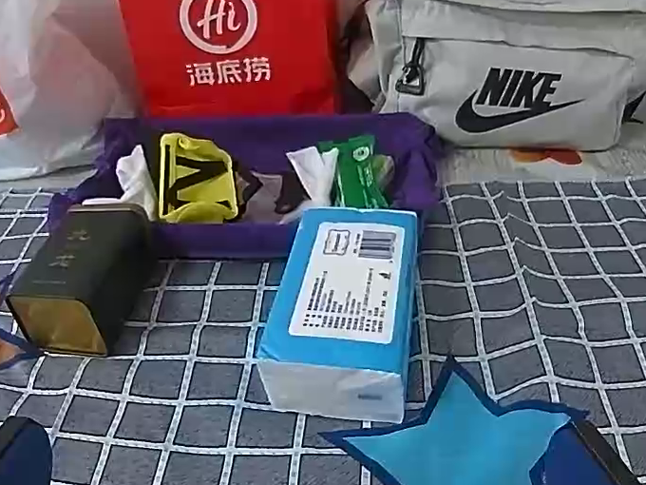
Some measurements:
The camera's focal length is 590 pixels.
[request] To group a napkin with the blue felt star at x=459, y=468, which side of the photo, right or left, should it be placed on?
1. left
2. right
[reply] 2
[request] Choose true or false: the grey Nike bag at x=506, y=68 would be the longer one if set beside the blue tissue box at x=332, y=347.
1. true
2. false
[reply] 1
